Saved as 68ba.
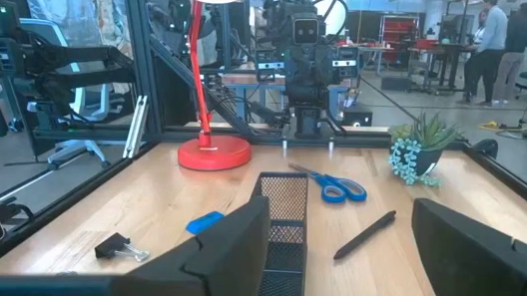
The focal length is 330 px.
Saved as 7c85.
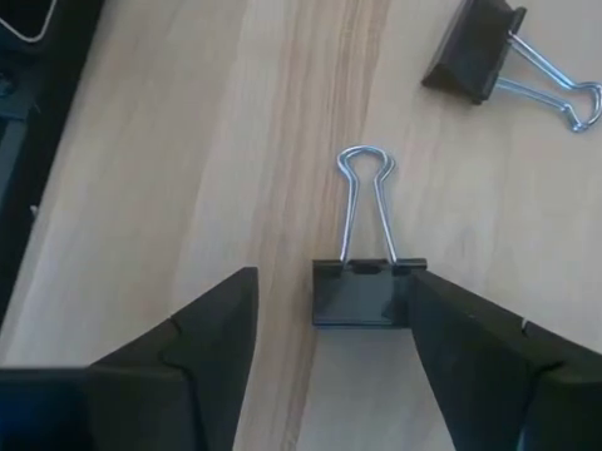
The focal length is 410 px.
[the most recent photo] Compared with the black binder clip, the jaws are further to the left in the image.
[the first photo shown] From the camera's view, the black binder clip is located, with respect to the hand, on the left.
